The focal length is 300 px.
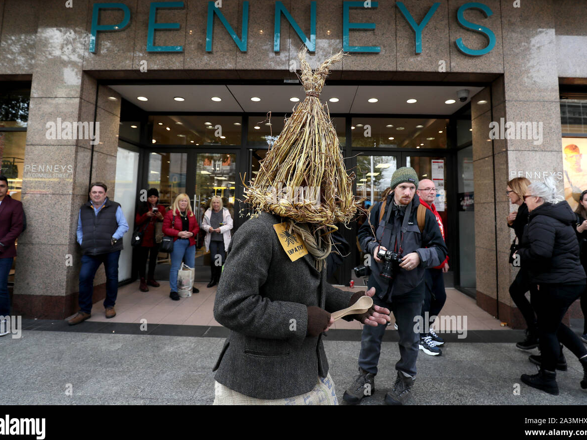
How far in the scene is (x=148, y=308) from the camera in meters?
5.20

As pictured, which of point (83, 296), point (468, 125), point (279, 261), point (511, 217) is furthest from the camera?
point (468, 125)

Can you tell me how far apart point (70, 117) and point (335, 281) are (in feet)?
18.9

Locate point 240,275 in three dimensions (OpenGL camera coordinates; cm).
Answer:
(-20, -21, -114)

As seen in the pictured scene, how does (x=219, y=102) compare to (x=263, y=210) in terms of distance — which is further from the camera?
(x=219, y=102)

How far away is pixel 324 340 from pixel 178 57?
4.93 metres

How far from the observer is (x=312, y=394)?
136 cm

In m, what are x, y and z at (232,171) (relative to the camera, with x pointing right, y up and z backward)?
(-1.45, 1.15, -7.16)

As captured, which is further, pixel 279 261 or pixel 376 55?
pixel 376 55

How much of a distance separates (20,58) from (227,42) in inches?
144

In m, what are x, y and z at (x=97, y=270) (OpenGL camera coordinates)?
(-3.44, -0.89, -5.36)

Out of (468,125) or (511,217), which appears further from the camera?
(468,125)

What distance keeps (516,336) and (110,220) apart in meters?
6.21

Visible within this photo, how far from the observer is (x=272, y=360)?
1.27 m

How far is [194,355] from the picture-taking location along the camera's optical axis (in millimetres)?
3542

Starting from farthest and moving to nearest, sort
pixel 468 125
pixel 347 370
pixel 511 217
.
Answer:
pixel 468 125 → pixel 511 217 → pixel 347 370

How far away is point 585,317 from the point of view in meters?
4.26

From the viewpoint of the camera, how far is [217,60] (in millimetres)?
4964

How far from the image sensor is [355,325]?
4627mm

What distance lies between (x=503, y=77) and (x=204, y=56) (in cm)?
481

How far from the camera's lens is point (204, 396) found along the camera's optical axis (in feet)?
9.05

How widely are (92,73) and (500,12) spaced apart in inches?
266
